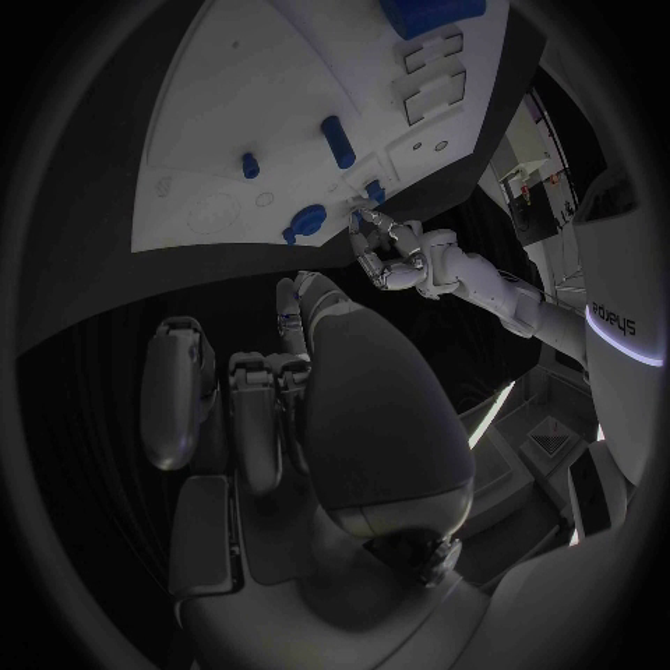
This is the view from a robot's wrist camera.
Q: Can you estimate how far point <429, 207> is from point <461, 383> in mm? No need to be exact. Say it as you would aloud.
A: One thousand thirty-four millimetres.
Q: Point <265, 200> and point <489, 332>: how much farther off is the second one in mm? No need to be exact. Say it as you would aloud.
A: Eight hundred ninety-three millimetres.
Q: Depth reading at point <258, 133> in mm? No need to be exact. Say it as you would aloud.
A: One hundred two millimetres.
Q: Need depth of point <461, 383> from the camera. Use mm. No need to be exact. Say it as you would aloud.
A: One thousand ninety-six millimetres.
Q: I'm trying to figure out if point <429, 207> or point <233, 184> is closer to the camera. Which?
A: Point <233, 184>.
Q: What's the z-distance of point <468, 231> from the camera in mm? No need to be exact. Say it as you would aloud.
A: One thousand one hundred nine millimetres.
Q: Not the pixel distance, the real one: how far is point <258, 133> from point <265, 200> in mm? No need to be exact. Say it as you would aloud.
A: One hundred one millimetres.
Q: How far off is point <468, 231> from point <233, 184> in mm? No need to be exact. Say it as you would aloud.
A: One thousand five hundred seventy millimetres.
